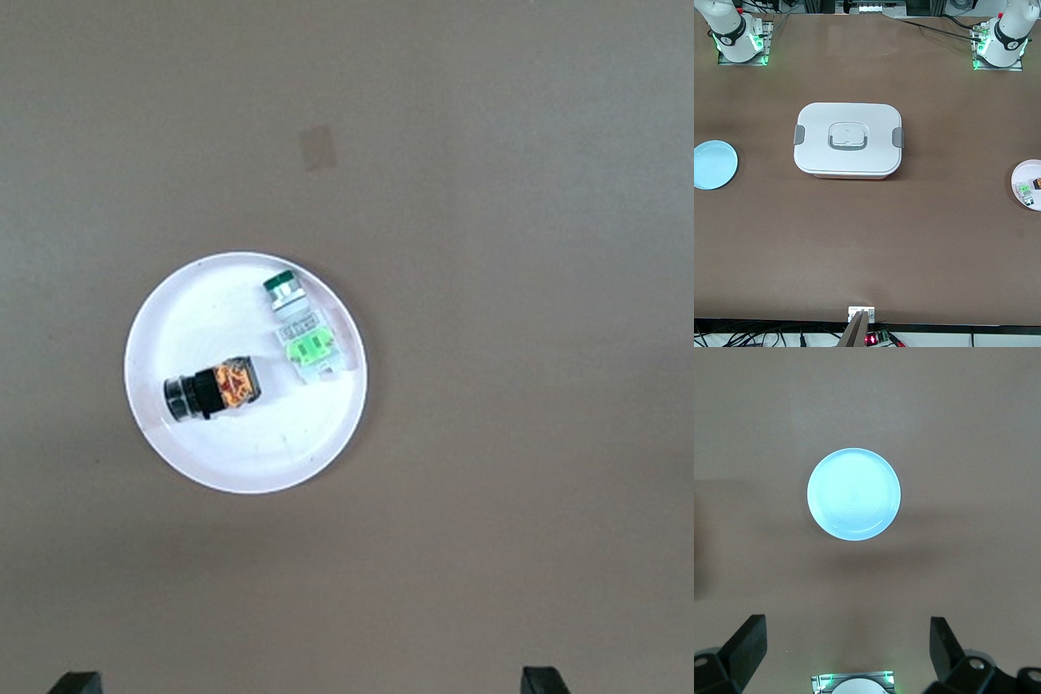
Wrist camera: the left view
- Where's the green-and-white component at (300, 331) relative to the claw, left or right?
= left
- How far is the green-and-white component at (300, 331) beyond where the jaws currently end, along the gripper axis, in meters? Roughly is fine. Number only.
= 0.36
